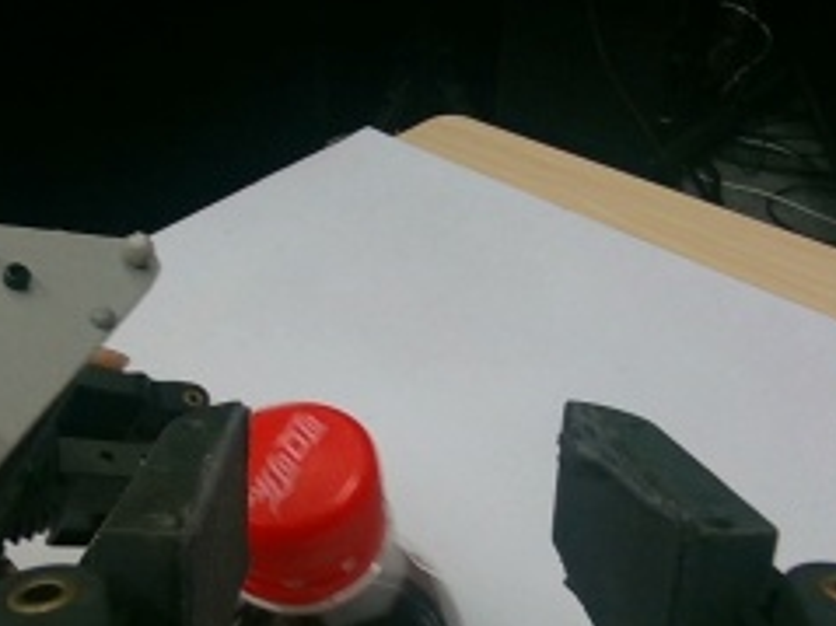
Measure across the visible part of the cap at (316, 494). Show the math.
True span ≈ 3.6 cm
Endpoints: (313, 610), (319, 404)
Span in the image = √((319 - 313)² + (610 - 404)²) = 206 px
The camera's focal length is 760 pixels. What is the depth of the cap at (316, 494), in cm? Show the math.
Depth = focal length × true span / span in the image = 760 × 3.6 / 206 = 13.3 cm
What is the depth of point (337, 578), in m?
0.13
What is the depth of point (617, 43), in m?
1.41
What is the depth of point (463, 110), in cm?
158.6
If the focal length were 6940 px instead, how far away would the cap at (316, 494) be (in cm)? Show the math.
Depth = focal length × true span / span in the image = 6940 × 3.6 / 206 = 121.3 cm
